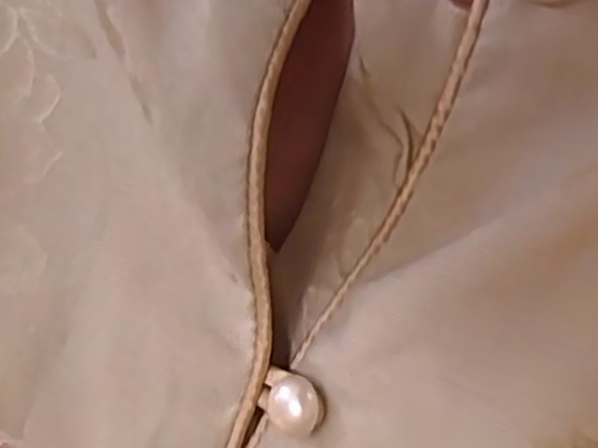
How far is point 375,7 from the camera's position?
0.137m

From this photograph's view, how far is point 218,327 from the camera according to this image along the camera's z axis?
150 millimetres

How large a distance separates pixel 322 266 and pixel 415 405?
1.57 inches

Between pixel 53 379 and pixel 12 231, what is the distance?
38 millimetres

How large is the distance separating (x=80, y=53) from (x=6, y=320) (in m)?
0.064

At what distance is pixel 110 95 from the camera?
0.163 m

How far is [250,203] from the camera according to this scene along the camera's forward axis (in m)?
0.137

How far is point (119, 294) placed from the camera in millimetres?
159

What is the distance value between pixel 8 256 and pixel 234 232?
64 mm

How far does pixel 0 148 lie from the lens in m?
0.173

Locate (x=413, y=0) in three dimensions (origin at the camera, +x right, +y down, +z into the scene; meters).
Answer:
(0.018, -0.037, 0.136)

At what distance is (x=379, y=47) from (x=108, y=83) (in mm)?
61

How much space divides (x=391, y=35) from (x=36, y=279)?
9.3 cm

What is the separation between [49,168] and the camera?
17.0 centimetres

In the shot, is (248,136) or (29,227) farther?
(29,227)

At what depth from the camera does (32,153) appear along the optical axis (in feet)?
0.563

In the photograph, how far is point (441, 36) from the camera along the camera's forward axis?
13.7cm

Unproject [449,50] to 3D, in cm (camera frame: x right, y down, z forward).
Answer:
(2.5, -2.9, 13.8)

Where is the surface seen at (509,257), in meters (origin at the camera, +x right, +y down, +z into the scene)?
(0.032, 0.006, 0.121)
